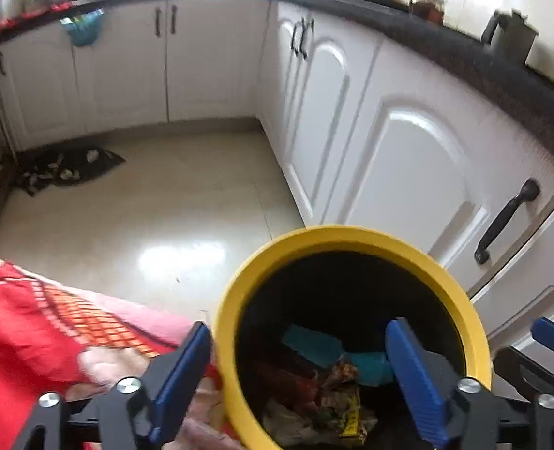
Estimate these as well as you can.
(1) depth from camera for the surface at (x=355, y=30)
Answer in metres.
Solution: 0.50
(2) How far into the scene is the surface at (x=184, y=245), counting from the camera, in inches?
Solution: 37
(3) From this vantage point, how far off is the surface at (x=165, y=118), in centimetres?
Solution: 126
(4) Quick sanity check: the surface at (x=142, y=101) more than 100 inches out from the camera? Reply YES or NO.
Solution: NO
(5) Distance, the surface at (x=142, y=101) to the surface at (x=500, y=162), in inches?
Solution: 52
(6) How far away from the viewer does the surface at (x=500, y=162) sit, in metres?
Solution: 0.26
